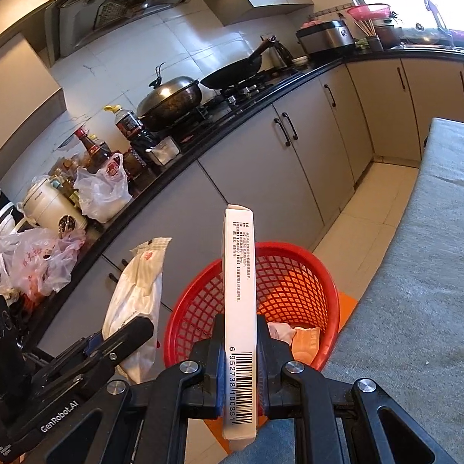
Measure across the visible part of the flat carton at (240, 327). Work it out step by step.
Actual size ≈ 1.3 cm
Edge pixels: (225, 327), (256, 327)
Apparent size = 256 - 225 = 31 px
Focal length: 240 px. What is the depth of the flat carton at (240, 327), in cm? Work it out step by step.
Depth = focal length × actual size / apparent size = 240 × 1.3 / 31 = 10.1 cm
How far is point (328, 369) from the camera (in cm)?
16.3
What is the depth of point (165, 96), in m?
0.694
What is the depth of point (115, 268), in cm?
60.8
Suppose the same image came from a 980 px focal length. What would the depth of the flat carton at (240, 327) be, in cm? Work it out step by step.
Depth = focal length × actual size / apparent size = 980 × 1.3 / 31 = 41.1 cm
